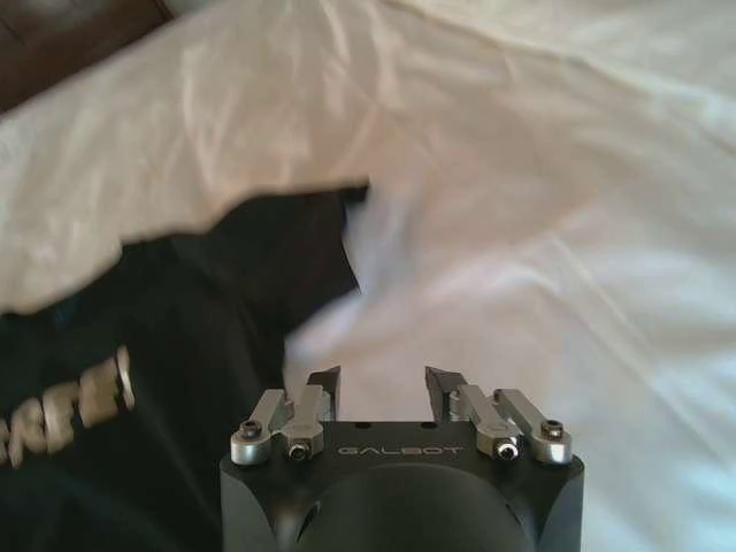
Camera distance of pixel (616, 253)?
About 29.3 centimetres.
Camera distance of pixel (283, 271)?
About 38.4 centimetres.
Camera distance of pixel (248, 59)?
About 79.1 centimetres.
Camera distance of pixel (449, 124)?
About 44.1 centimetres.
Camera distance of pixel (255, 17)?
About 95.9 centimetres.
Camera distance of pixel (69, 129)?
About 100.1 centimetres.
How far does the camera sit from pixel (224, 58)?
Roughly 84.6 centimetres from the viewpoint.
